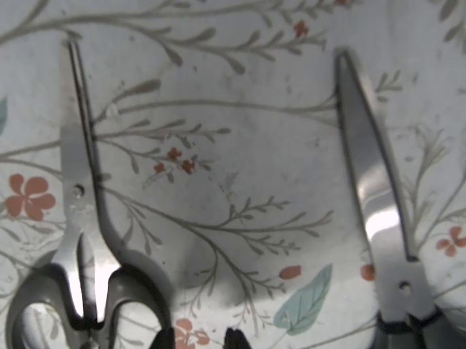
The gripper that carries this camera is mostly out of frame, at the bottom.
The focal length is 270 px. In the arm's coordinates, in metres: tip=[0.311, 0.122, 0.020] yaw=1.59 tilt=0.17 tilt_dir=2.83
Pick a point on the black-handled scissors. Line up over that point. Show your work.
Black-handled scissors: pixel (417, 341)
Spot straight below the gripper: (202, 316)
Offset right in the image ≈ 0.085 m
Offset up in the image ≈ -0.009 m
Image right, in the arm's axes = (cos(yaw), sin(yaw)) = (cos(1.59), sin(1.59)) = (-0.019, 1.000)
Image up, in the arm's axes = (-sin(yaw), cos(yaw)) = (-1.000, -0.019)
Move = offset right * image right + offset up * image up = 0.085 * (-0.019, 1.000) + (-0.009) * (-1.000, -0.019) = (0.007, 0.085) m
Goal = tip + move = (0.311, 0.122) + (0.007, 0.085) = (0.318, 0.207) m
Length of the move = sqrt(0.007^2 + 0.085^2) = 0.085 m
Lined up before moving (within 0.02 m)? 0.085 >= 0.02, so no
